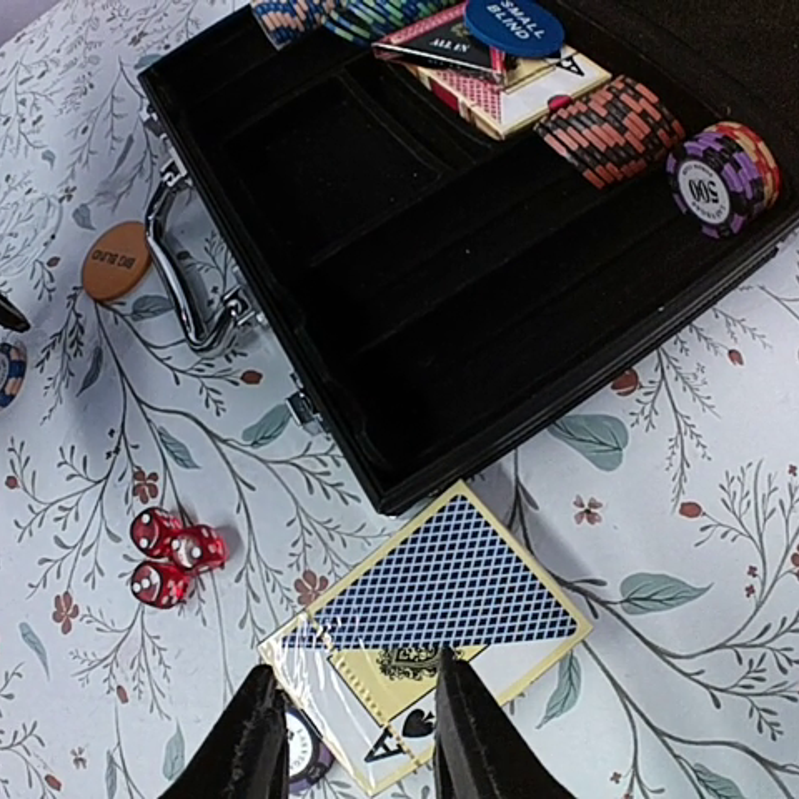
If the robot pushed the orange disc sideways toward the blue-backed card deck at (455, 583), would it push to the left or right, as seen by the camera?
right

If the blue-backed card deck were slid straight toward the orange disc, would it move right or left across the image?
left

Moving at the same steady speed straight from the camera, which could the gripper reach last, the orange disc or the blue-backed card deck?
the orange disc

